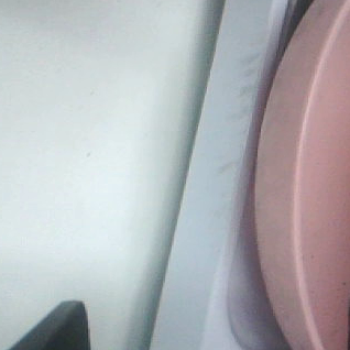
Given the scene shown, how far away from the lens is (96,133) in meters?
0.212

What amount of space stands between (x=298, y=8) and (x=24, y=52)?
102mm

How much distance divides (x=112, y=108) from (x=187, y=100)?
3.9 cm

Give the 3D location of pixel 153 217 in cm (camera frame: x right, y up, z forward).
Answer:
(-0.9, -1.8, 23.1)

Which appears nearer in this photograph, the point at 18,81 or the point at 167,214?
the point at 18,81

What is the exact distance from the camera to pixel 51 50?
0.199 metres

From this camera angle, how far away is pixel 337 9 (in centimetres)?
18.1

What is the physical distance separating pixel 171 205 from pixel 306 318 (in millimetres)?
85

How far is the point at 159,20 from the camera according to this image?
22.8 cm

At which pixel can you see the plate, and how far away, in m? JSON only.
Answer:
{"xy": [324, 221], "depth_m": 0.248}

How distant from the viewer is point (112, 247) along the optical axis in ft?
0.715

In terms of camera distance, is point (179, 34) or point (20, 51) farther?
point (179, 34)

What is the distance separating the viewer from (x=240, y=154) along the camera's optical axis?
0.200m

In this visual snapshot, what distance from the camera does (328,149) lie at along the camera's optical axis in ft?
0.802

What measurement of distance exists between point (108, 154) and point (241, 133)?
0.053 m

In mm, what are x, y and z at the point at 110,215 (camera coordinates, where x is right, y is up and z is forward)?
(-25, -16, 217)

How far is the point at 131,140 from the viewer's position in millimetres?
223
